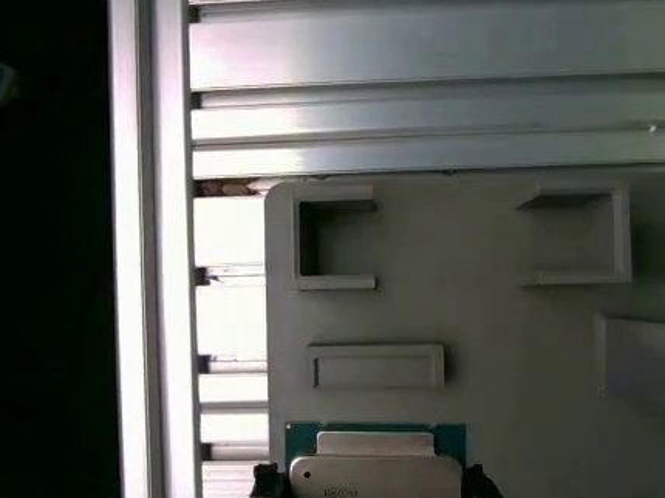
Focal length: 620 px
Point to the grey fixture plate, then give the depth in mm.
<537, 415>, 258 mm
